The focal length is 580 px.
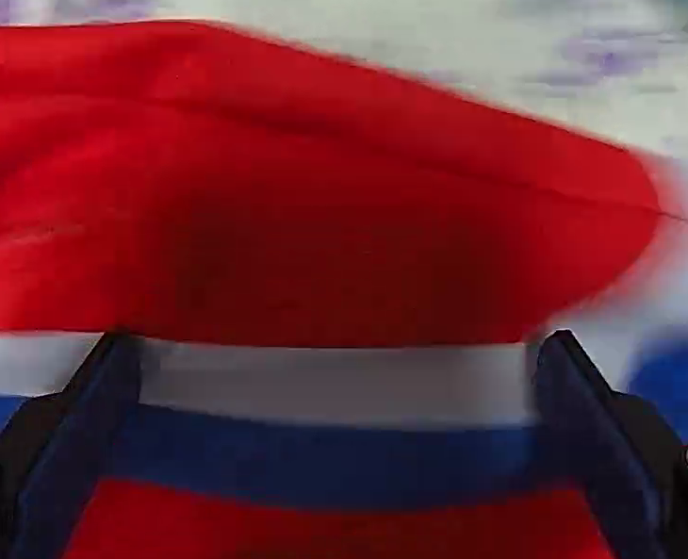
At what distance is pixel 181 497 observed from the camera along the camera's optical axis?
11.6cm

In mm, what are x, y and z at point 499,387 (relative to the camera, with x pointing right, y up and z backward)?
(35, -25, -126)

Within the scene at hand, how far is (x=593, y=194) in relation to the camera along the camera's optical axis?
0.13m

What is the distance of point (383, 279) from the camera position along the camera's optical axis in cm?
12.1

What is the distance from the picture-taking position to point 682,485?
0.07 metres

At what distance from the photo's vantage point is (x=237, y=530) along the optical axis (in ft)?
0.38

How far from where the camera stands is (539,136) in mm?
123

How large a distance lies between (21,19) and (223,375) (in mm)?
98

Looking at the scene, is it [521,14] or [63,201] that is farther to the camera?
[521,14]

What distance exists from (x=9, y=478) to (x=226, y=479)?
0.170 feet

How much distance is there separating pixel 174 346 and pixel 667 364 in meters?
0.12

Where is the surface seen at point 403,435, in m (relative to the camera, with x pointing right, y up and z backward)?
(0.013, -0.034, -0.122)

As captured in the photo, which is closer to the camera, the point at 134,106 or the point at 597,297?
the point at 134,106

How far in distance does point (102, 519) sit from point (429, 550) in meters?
0.07

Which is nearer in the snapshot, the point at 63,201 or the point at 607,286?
the point at 63,201

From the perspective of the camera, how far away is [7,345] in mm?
110

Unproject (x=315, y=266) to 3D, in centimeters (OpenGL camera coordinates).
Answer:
(-0.6, 0.3, -11.8)

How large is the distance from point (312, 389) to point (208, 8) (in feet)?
0.30

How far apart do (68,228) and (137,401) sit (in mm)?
38

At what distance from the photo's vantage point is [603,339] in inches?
5.11

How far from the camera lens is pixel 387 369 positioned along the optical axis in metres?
0.12
